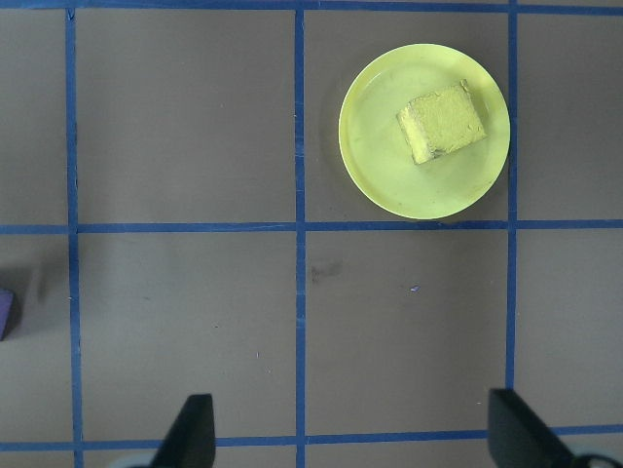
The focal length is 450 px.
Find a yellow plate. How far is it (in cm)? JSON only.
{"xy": [370, 146], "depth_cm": 48.8}
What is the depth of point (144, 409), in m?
0.493
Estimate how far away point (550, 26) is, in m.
0.495
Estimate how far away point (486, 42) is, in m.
0.492
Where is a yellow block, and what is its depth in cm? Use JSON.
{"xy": [443, 121], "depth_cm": 43.0}
